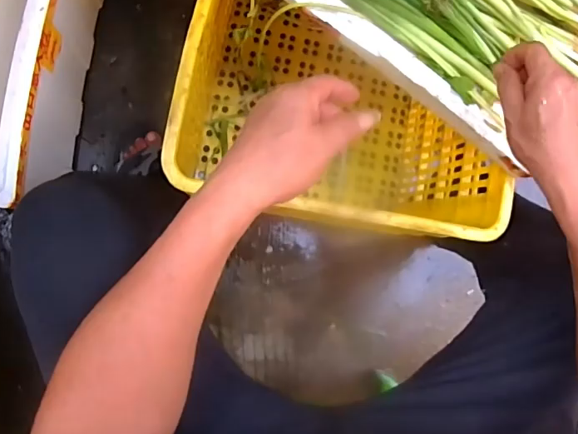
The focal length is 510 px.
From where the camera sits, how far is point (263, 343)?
35.80 inches

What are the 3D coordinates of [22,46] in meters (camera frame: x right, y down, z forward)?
(-0.341, -0.207, 0.552)

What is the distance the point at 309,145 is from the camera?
36.8 cm

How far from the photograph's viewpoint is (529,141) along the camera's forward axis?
0.383 meters

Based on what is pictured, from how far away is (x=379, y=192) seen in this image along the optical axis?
3.004ft

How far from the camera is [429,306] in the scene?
3.164 ft

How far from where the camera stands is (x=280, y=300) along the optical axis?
0.918m

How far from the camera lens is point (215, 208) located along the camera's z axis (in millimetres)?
348

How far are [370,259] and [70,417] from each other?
718 mm

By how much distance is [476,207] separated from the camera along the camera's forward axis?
63.8 centimetres

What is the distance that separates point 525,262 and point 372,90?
0.473 m

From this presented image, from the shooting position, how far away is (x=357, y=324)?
3.031 ft

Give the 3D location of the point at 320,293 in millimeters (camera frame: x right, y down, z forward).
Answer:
(56, 139, 925)

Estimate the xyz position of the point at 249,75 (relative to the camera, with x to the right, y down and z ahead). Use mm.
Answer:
(-75, -254, 897)
